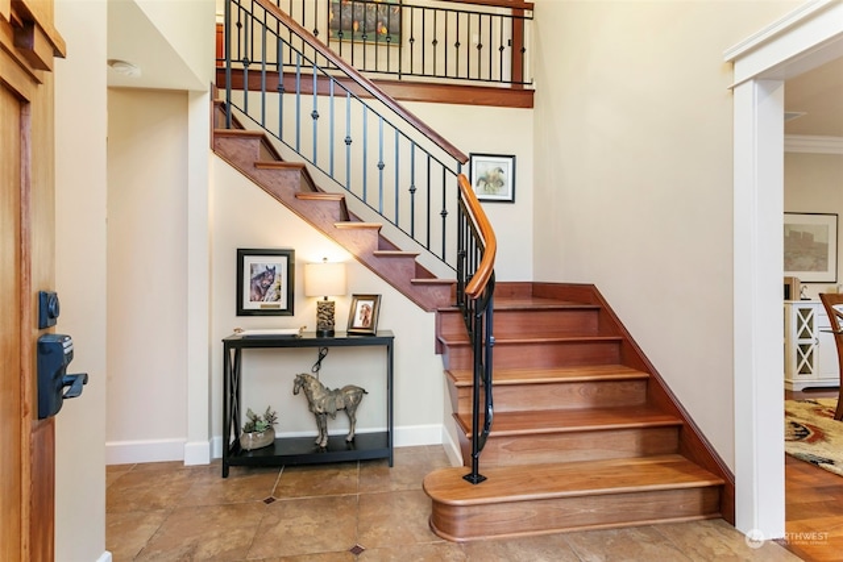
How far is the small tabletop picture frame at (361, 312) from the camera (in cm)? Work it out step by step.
Opposite edges: (363, 294), (363, 335)
Real size: about 26.9 cm
Apparent size = 335 - 294 = 41 px
Focal length: about 420 px
Depth = focal length * real size / apparent size = 420 * 26.9 / 41 = 275.6 cm
